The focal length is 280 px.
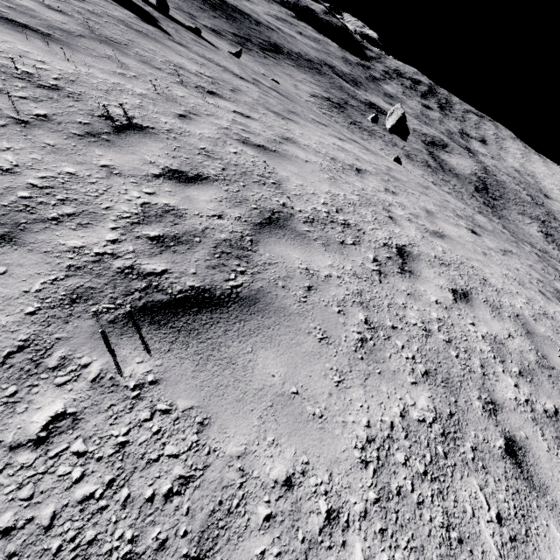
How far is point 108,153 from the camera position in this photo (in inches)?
117

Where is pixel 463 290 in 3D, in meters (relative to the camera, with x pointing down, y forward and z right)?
(0.17, 4.25, 2.78)

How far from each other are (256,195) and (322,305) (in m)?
1.87

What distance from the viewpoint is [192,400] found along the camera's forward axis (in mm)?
1567

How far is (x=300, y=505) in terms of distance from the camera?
1.42 metres

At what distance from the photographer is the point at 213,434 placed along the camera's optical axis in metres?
1.49

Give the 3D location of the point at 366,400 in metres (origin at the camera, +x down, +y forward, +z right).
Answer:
(0.88, 2.05, 0.63)

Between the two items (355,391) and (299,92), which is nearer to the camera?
(355,391)

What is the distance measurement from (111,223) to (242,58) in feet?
167

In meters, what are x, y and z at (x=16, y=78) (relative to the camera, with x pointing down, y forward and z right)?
(-2.30, 3.19, -3.01)

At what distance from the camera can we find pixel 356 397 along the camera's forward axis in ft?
6.66

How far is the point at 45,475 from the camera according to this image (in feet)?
3.74

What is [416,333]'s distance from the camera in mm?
2920

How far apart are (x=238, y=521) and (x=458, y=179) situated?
79275 millimetres

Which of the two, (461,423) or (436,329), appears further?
(436,329)

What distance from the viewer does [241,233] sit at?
116 inches

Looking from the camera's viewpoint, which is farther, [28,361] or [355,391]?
[355,391]

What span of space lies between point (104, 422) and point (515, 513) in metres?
2.62

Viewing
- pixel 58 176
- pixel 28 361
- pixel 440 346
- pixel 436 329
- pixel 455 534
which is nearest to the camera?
pixel 28 361

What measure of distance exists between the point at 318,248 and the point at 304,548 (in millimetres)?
2632

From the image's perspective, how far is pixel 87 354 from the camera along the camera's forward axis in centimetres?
152

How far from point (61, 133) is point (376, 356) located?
12.4 feet

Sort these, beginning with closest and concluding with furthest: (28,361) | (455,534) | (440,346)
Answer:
1. (28,361)
2. (455,534)
3. (440,346)
